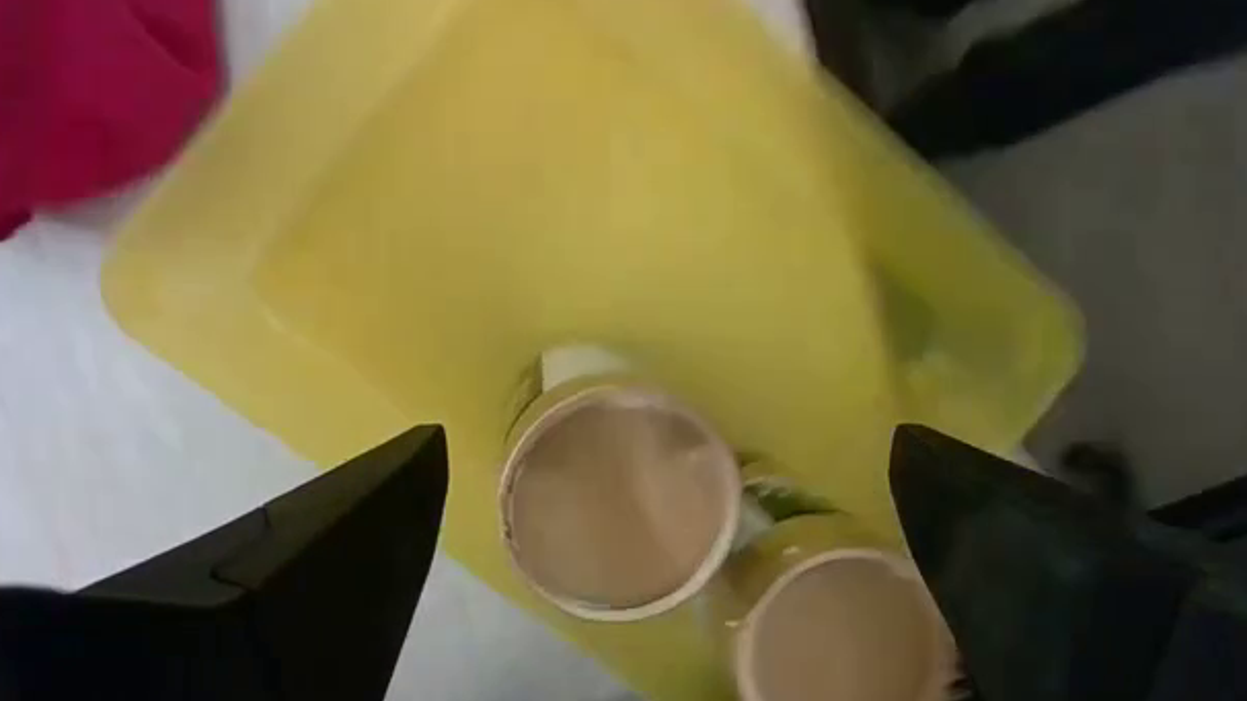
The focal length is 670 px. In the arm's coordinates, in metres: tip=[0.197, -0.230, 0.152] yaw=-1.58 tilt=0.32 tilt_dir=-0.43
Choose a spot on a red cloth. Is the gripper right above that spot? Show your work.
Red cloth: pixel (87, 60)
Where the gripper would land: (630, 412)
Gap right in the image ≈ -0.157 m
Gap up in the image ≈ 0.101 m
Image right, in the arm's axes = (cos(yaw), sin(yaw)) = (cos(-1.58), sin(-1.58)) = (-0.009, -1.000)
Image up, in the arm's axes = (-sin(yaw), cos(yaw)) = (1.000, -0.009)
Move = gap right · image right + gap up · image up = -0.157 · (-0.009, -1.000) + 0.101 · (1.000, -0.009) = (0.102, 0.156) m
New position = tip + move = (0.197, -0.230) + (0.102, 0.156) = (0.299, -0.074) m
Length of the move = √(0.102² + 0.156²) = 0.186 m
Lined up (within 0.02 m)? 0.186 ≥ 0.02, so no
